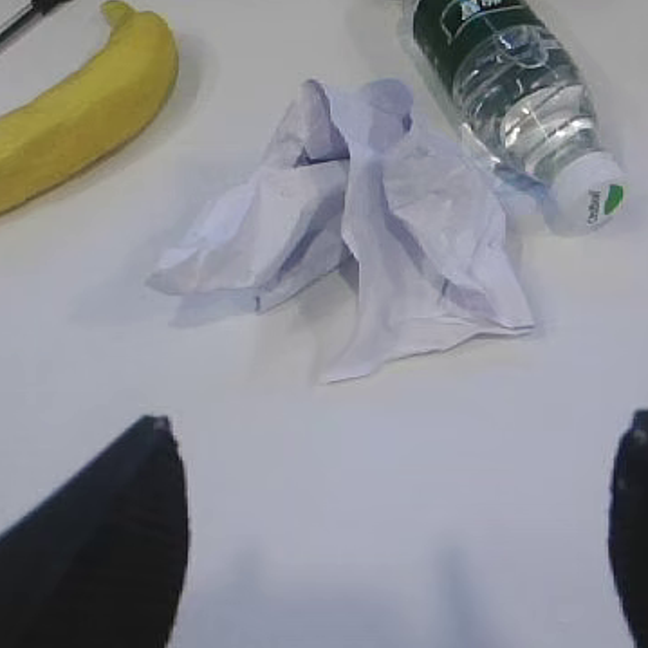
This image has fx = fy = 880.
(1) How far is the fingertip position from the dark green label? Round it. Say it as you would aloud.
Solution: Thirty-five centimetres.
(2) teleop check: sideways distance from claw to the bottle? Round it. Say it as you would aloud.
Solution: Six centimetres right.
(3) How far does the hand have to reach forward to get level with the paper at <356, 179>? Round it. Say it as you would aloud.
Solution: Twenty-four centimetres.
